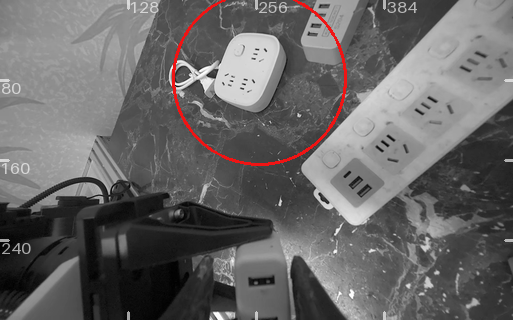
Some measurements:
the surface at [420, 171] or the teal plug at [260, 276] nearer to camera teal plug at [260, 276]
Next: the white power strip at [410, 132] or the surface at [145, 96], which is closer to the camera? white power strip at [410, 132]
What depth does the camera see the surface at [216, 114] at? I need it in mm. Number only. 324
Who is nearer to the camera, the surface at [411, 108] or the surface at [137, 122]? surface at [411, 108]
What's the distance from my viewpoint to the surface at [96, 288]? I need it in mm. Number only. 93
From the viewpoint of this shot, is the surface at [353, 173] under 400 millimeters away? yes
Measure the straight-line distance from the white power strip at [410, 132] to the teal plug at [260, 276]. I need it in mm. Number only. 175
